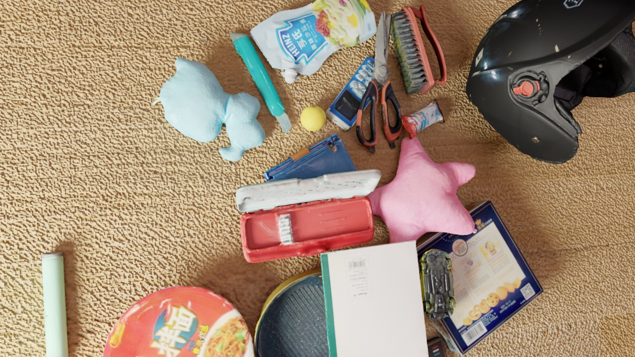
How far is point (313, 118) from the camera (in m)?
0.694
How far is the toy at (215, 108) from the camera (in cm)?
67.7
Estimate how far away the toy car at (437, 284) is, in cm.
68.4
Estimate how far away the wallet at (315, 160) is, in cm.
70.6
